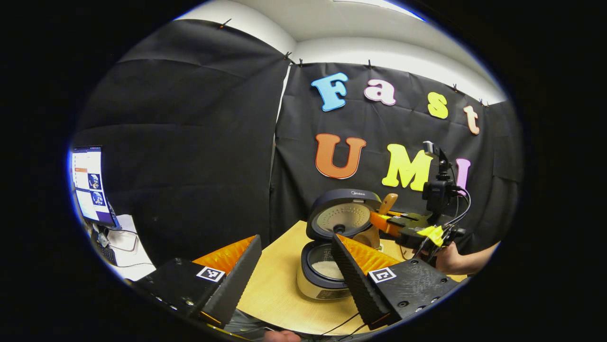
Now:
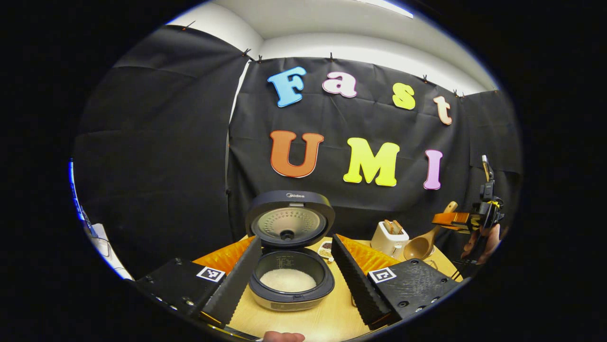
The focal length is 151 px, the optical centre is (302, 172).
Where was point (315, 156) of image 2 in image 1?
[357, 159]
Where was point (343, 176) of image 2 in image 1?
[382, 179]
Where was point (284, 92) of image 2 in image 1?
[328, 97]
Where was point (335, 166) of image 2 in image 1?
[375, 170]
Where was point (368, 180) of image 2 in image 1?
[404, 185]
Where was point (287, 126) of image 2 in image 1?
[331, 129]
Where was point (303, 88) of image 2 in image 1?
[346, 94]
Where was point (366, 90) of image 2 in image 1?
[404, 98]
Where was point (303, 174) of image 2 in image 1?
[345, 176]
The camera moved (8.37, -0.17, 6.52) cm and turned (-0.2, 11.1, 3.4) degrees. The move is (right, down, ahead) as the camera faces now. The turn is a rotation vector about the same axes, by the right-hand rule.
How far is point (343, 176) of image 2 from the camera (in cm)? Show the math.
Match in image 1: (382, 179)
Lens distortion: too large to triangulate
Depth ≈ 83.6 cm
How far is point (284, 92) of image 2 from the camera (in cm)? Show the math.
Match in image 1: (328, 97)
Lens distortion: too large to triangulate
Depth ≈ 86.1 cm
